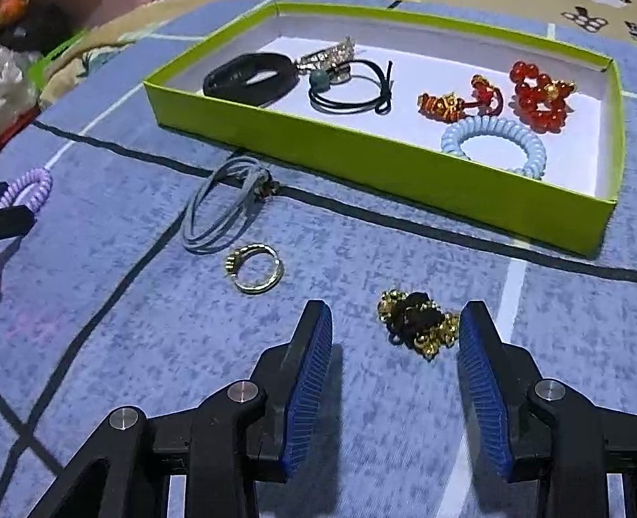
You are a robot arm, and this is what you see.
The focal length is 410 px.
Q1. What's the range from the camera to point x=476, y=82?
A1. 21.6 cm.

Q2. How far is point x=190, y=63 from me, looking through this camera?
A2. 26.5 cm.

Q3. Tell me which of point x=424, y=96 and point x=347, y=388 sits nearer to the lens.
A3. Point x=347, y=388.

